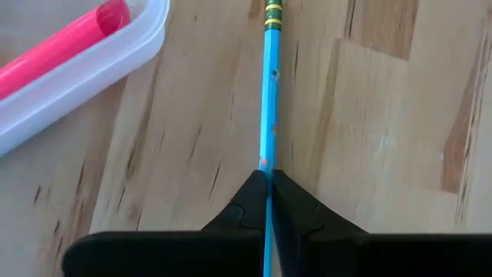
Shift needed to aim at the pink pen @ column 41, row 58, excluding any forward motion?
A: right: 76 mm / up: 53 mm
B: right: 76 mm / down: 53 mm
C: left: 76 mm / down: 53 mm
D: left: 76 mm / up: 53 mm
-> D
